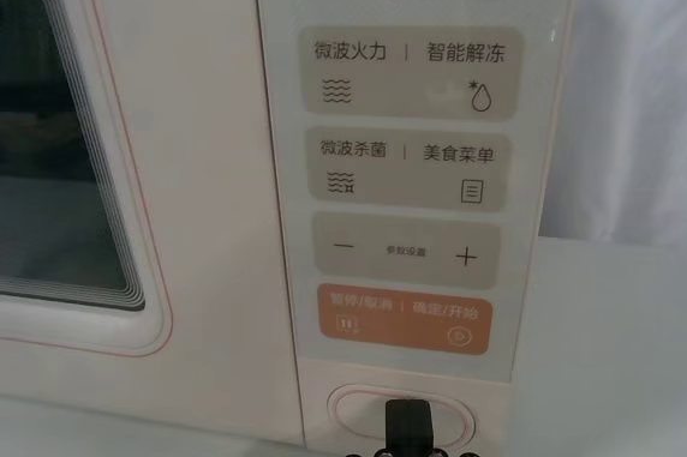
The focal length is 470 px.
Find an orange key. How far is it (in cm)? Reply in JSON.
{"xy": [402, 319], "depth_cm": 16.0}
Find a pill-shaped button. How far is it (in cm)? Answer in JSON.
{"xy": [354, 412], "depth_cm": 18.6}
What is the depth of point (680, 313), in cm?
31.2
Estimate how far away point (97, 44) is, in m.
0.138
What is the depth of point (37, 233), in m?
0.184
